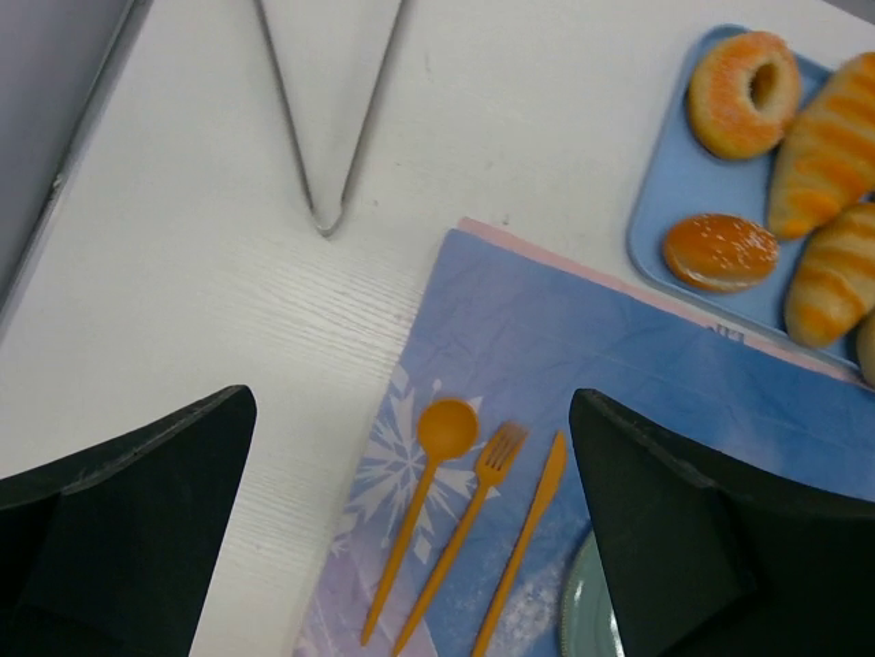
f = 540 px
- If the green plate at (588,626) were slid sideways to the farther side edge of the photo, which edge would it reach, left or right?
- Left
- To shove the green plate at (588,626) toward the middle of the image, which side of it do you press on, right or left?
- Right
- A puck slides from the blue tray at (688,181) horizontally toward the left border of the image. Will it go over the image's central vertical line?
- Yes
